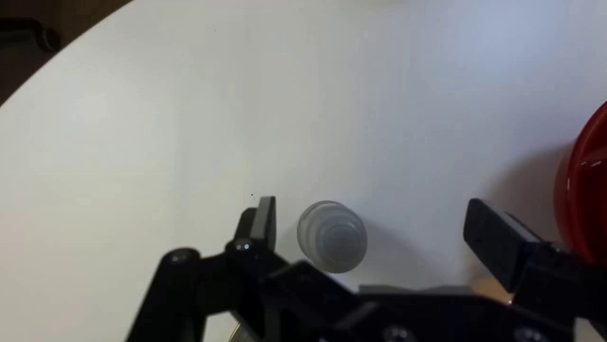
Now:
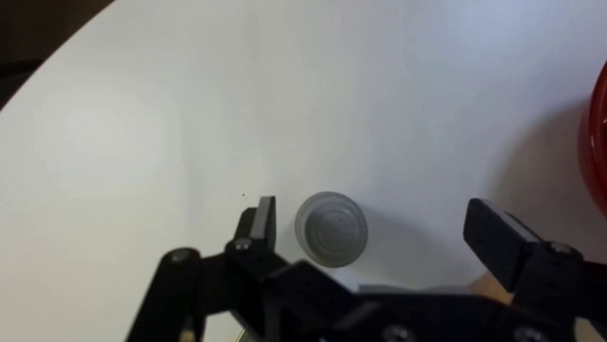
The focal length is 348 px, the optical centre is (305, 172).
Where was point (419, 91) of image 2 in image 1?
[422, 117]
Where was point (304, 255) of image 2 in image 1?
[305, 256]
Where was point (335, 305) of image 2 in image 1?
on the gripper
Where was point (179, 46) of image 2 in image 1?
[204, 44]
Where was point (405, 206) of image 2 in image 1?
[397, 221]
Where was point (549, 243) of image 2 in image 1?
on the gripper
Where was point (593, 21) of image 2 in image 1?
[582, 74]
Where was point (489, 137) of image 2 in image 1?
[479, 167]
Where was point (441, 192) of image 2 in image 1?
[430, 212]
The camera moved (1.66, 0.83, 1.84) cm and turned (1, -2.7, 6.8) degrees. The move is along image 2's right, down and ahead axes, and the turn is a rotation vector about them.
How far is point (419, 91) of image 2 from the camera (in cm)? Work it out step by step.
In image 1: (422, 117)
Lens distortion: small
Corrected for the turn = (422, 117) rotated by (-1, 2.7, -6.8) degrees = (433, 108)
Parallax in y = 108 − 91 = 17 px
Pixels from centre = 108 − 172 = -64 px
Depth = (focal length × move down − pixels from centre × move ahead) ÷ parallax = (348 × 0.83 − (-64) × 1.84) ÷ 17 = (288.84 − (-117.76)) ÷ 17 = 406.6 ÷ 17 = 23.9 cm
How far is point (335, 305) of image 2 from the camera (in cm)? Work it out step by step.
In image 1: it moves with the camera, so can't triangulate
Depth by eye ≈ 8.4 cm
